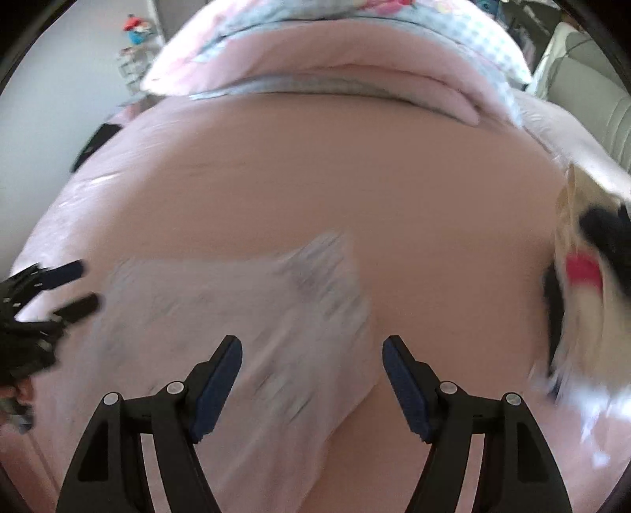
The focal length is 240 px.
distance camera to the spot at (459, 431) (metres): 0.050
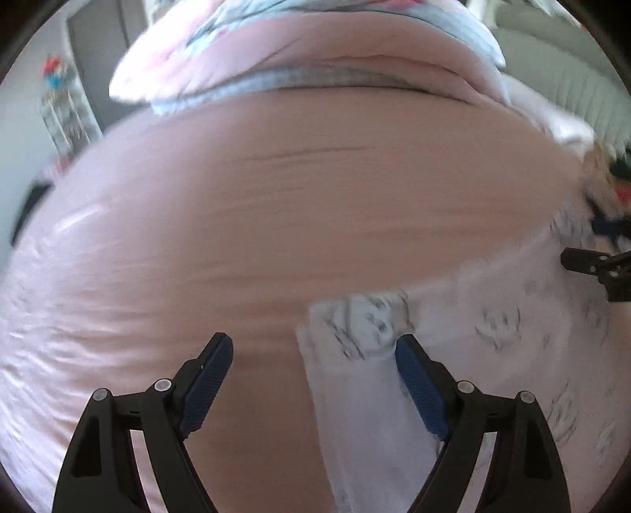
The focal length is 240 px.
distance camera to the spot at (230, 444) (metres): 0.091
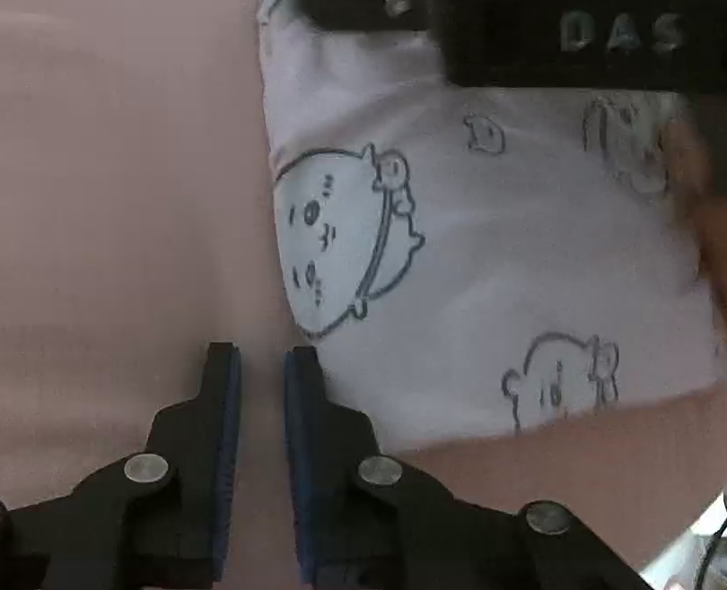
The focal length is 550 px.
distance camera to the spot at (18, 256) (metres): 0.114
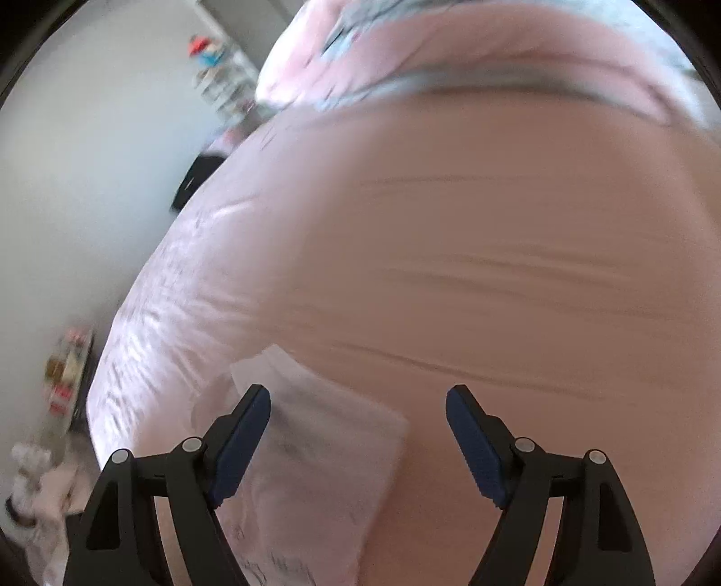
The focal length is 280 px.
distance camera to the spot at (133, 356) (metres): 0.429
